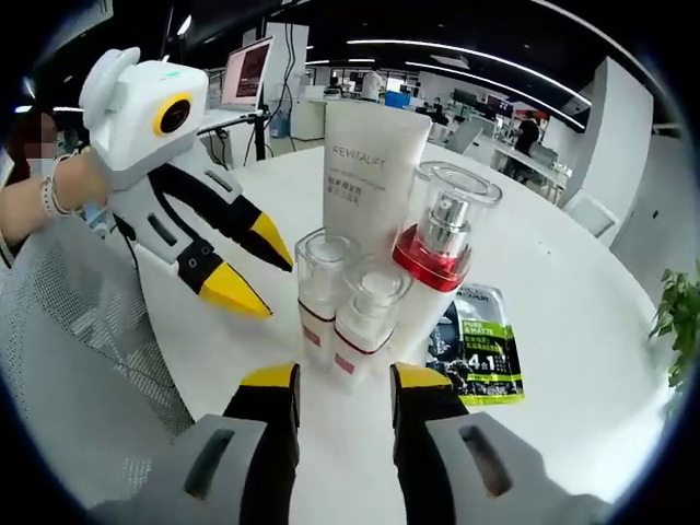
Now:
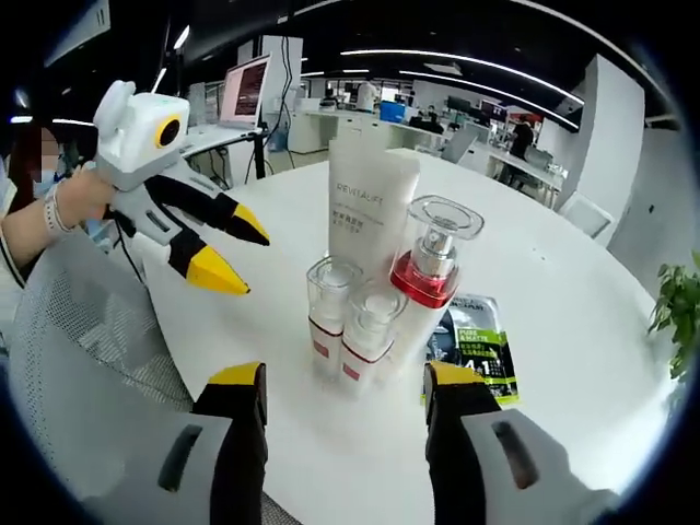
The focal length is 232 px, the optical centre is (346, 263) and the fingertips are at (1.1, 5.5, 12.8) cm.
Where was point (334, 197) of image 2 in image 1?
[330, 162]
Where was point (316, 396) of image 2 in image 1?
[308, 389]
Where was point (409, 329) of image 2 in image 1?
[412, 316]
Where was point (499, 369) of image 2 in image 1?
[504, 365]
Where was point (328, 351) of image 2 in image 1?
[320, 339]
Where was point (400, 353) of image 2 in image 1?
[401, 344]
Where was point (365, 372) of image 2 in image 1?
[361, 364]
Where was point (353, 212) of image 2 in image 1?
[351, 178]
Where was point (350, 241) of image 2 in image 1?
[347, 211]
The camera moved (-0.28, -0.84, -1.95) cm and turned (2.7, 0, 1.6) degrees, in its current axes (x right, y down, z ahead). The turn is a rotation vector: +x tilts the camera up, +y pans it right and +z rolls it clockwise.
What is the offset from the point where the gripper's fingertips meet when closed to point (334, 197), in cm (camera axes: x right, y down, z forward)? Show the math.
In image 1: (330, 162)
Lens distortion: too large to triangulate
Depth by eye ~ 14.0 cm
Right of the camera = (x - centre x) * depth / focal length = (334 - 346) * 14.0 / 232 = -0.7 cm
Down from the camera = (y - centre y) * depth / focal length = (197 - 263) * 14.0 / 232 = -4.0 cm
From the fingertips = (right, down, depth) - fingertips = (-0.7, -4.0, 14.0) - (1.1, 5.5, 12.8) = (-1.8, -9.5, 1.2) cm
Between the fingers? no
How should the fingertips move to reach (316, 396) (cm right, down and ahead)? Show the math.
In image 1: (308, 389)
Lens distortion: too large to triangulate
Depth by eye ~ 18.4 cm
Right of the camera ~ -2.7 cm
Down from the camera ~ 12.0 cm
From the fingertips = (right, down, depth) - fingertips = (-2.7, 12.0, 18.4) - (1.1, 5.5, 12.8) = (-3.8, 6.5, 5.6) cm
Between the fingers? no
